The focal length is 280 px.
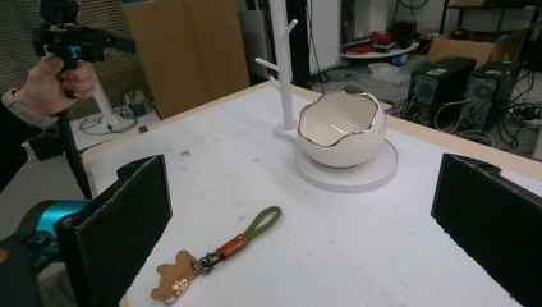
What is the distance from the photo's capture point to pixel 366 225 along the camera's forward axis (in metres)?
0.35

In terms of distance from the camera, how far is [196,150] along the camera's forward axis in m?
0.57

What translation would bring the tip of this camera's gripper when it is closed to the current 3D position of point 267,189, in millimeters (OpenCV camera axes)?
(-13, 51, 323)

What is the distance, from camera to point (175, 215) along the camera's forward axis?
1.354 feet

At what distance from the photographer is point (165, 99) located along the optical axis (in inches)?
78.42

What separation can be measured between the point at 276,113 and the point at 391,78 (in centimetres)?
213.0

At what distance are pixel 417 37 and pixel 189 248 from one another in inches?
129.02

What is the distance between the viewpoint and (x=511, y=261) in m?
0.07

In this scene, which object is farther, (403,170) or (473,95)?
(473,95)

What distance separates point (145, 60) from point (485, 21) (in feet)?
9.85

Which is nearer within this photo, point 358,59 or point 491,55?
point 491,55

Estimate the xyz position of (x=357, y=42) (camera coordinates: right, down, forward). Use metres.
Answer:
(0.882, -1.122, 2.817)

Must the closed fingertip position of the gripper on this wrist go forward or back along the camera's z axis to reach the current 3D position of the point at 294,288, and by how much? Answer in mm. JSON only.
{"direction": "forward", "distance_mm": 182}

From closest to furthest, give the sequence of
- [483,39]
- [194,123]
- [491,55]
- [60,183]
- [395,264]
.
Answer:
[395,264] → [194,123] → [60,183] → [491,55] → [483,39]

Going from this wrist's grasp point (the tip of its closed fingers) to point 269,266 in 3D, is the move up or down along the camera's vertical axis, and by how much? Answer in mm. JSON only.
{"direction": "down", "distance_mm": 125}

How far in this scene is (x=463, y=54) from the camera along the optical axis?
215.0 centimetres

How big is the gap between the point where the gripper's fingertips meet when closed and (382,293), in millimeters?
237

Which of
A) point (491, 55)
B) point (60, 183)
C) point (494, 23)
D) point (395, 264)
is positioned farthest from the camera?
point (494, 23)

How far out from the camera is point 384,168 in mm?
420

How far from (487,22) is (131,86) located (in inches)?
129.63

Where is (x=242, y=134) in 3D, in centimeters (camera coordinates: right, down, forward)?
(-6.1, -3.9, 59.9)

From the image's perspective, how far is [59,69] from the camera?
41.5 cm

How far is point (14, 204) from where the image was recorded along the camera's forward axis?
1.65 m

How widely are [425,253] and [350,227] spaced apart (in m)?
0.09

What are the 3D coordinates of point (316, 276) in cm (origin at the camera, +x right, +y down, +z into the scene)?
(5.0, 13.5, 30.2)

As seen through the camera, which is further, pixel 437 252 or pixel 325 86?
pixel 325 86

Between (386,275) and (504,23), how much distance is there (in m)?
3.21
